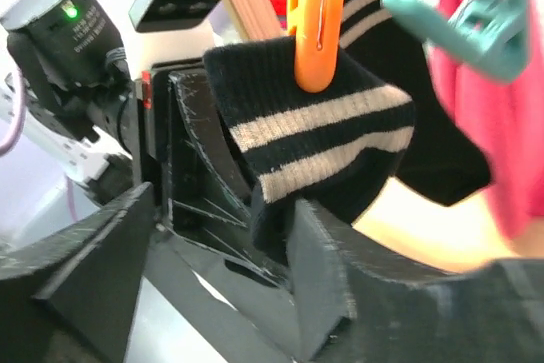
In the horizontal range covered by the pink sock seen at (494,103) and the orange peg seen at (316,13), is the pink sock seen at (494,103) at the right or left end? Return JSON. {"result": "right"}
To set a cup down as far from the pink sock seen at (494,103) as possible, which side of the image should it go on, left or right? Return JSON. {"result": "left"}
